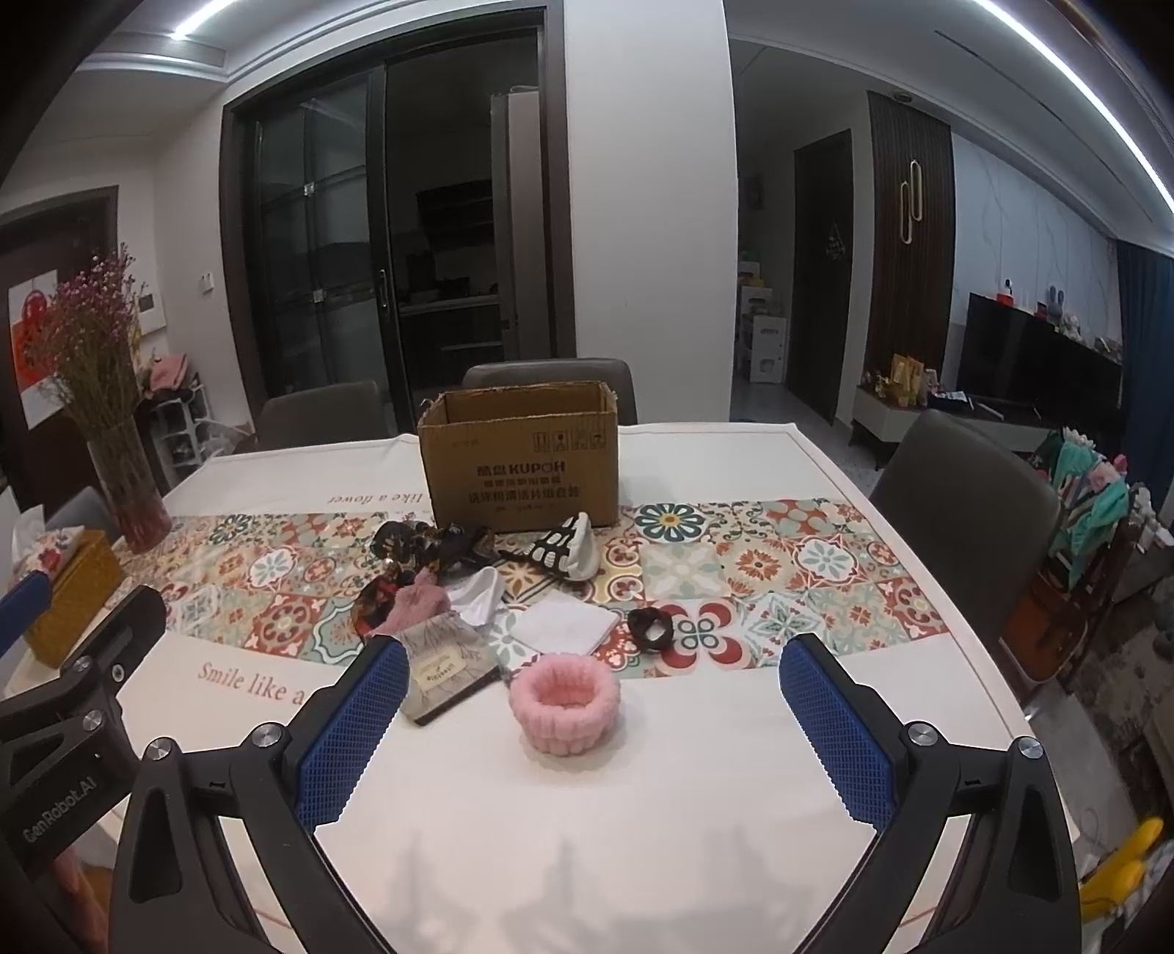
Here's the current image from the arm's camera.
**Question:** With the gripper opened to 0.46 metres, will the cardboard box near (511, 459) fit between the fingers?
**Answer:** Yes.

**Question:** closest to cam between the pink cloth near (552, 717) and the cardboard box near (511, 459)?
**Answer:** Should be the pink cloth.

